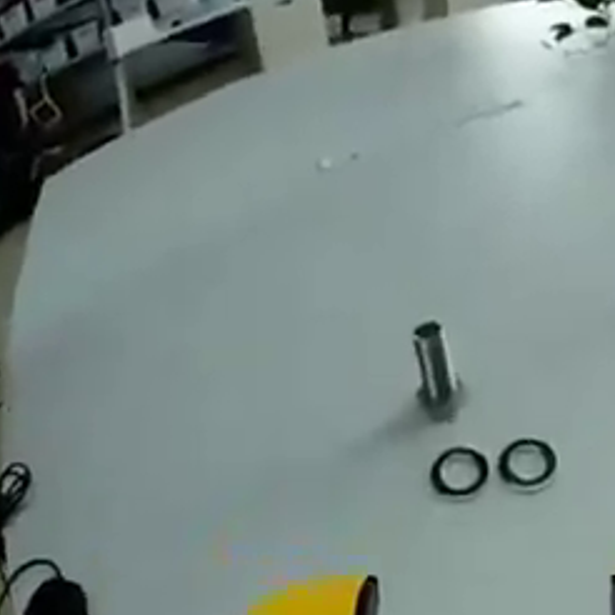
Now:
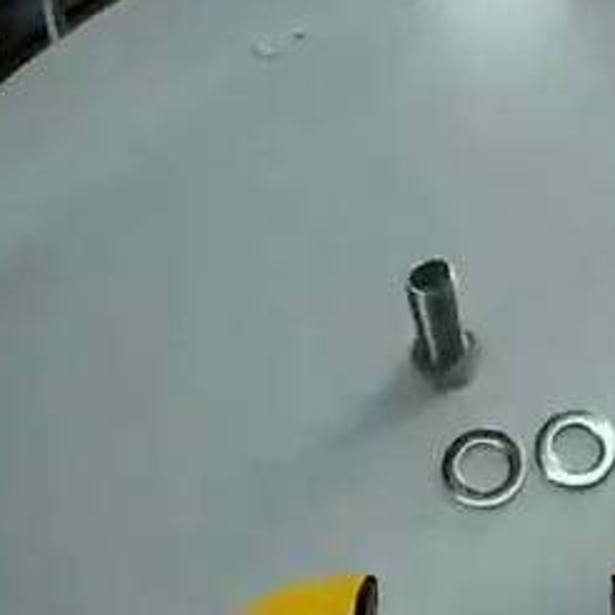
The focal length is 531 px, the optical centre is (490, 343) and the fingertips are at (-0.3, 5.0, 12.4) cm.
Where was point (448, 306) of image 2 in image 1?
[440, 356]
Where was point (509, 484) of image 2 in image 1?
[478, 485]
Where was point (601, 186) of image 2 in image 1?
[575, 281]
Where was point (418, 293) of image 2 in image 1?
[422, 343]
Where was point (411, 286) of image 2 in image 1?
[417, 338]
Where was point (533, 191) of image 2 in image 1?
[522, 283]
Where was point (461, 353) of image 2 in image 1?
[451, 392]
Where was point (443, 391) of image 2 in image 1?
[438, 421]
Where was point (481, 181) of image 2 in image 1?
[482, 275]
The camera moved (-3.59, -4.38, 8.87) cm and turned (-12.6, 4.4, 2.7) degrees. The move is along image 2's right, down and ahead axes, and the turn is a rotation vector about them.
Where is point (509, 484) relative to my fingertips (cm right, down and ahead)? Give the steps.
Same point in image 1: (478, 485)
Lens distortion: small
With the camera's turn undone = (478, 485) rotated by (12.6, -4.4, -2.7) degrees = (442, 367)
Parallax in y = 367 - 484 = -117 px
Pixels from centre = 367 - 343 = 24 px
Depth = (focal length × move down - pixels from centre × move ahead) / parallax = (531 × (-4.38) - 24 × 8.87) / (-117) = (-2325.78 - 212.88) / (-117) = -2538.66 / (-117) = 21.7 cm
Right of the camera = (x - centre x) × depth / focal length = (509 - 490) × 21.7 / 531 = 0.8 cm
Down from the camera = (y - centre y) × depth / focal length = (484 - 343) × 21.7 / 531 = 5.8 cm
From the fingertips = (right, down, depth) - fingertips = (0.8, 5.8, 21.7) - (-0.3, 5.0, 12.4) = (1.1, 0.8, 9.3) cm
Between the fingers? no
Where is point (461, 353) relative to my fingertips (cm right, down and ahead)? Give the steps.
Same point in image 1: (451, 392)
Lens distortion: small
With the camera's turn undone = (451, 392) rotated by (12.6, -4.4, -2.7) degrees = (409, 277)
Parallax in y = 277 - 353 = -76 px
Pixels from centre = 277 - 343 = -66 px
Depth = (focal length × move down - pixels from centre × move ahead) / parallax = (531 × (-4.38) - (-66) × 8.87) / (-76) = (-2325.78 - (-585.42)) / (-76) = -1740.36 / (-76) = 22.9 cm
Right of the camera = (x - centre x) × depth / focal length = (461 - 490) × 22.9 / 531 = -1.3 cm
Down from the camera = (y - centre y) × depth / focal length = (353 - 343) × 22.9 / 531 = 0.4 cm
From the fingertips = (right, down, depth) - fingertips = (-1.3, 0.4, 22.9) - (-0.3, 5.0, 12.4) = (-1.0, -4.6, 10.5) cm
Between the fingers? no
